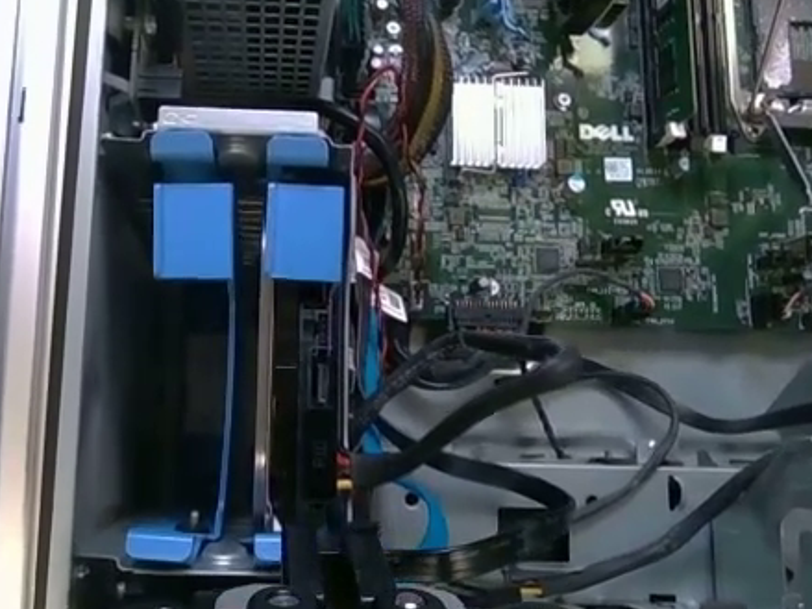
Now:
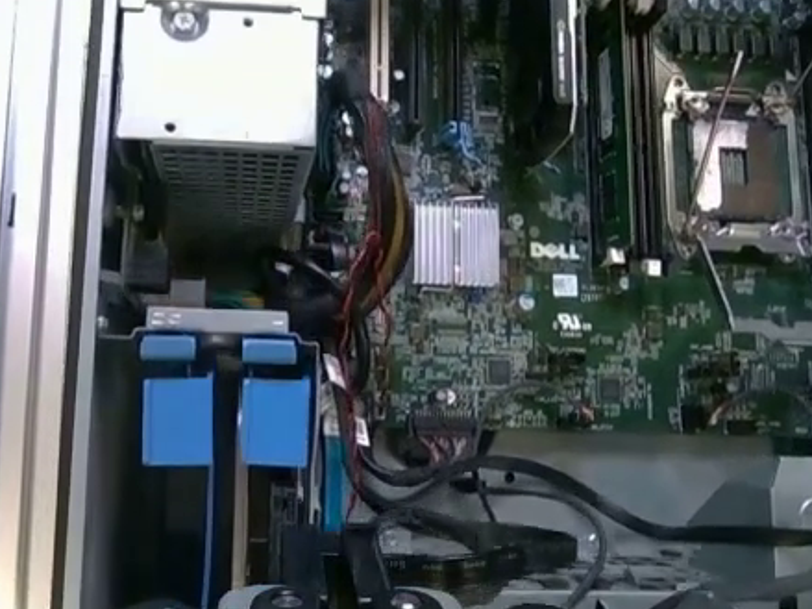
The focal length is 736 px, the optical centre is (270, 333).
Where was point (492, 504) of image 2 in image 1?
[544, 402]
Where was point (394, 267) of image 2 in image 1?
[432, 127]
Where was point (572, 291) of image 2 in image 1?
[626, 175]
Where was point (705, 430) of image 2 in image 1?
[778, 324]
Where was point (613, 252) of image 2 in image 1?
[672, 127]
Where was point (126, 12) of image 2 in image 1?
out of view
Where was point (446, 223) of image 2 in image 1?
[487, 101]
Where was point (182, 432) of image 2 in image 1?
[199, 242]
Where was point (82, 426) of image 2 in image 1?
[84, 223]
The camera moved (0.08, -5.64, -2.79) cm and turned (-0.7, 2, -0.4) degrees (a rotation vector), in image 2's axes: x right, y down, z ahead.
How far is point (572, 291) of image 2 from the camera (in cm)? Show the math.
Same point in image 1: (626, 175)
Lens distortion: small
Corrected for the turn = (626, 175) rotated by (0.7, -2, 0.4) degrees = (597, 171)
Parallax in y = 171 - 291 = -120 px
Pixels from centre = 171 - 333 = -162 px
Depth = (focal length * move down - pixels from centre * move ahead) / parallax = (736 * (-5.64) - (-162) * (-2.79)) / (-120) = (-4151.04 - 451.98) / (-120) = -4603.02 / (-120) = 38.4 cm
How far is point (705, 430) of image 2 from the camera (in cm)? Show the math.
Same point in image 1: (778, 324)
Lens distortion: small
Corrected for the turn = (778, 324) rotated by (0.7, -2, 0.4) degrees = (741, 319)
Parallax in y = 319 - 430 = -111 px
Pixels from centre = 319 - 333 = -14 px
Depth = (focal length * move down - pixels from centre * move ahead) / parallax = (736 * (-5.64) - (-14) * (-2.79)) / (-111) = (-4151.04 - 39.06) / (-111) = -4190.1 / (-111) = 37.7 cm
